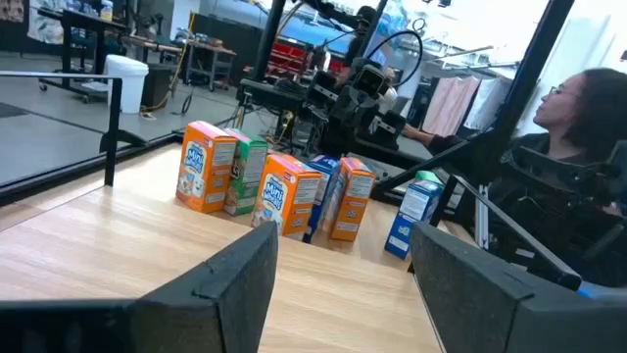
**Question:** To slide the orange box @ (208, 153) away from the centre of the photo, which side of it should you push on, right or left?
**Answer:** right

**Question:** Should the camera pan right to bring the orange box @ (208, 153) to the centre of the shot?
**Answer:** no

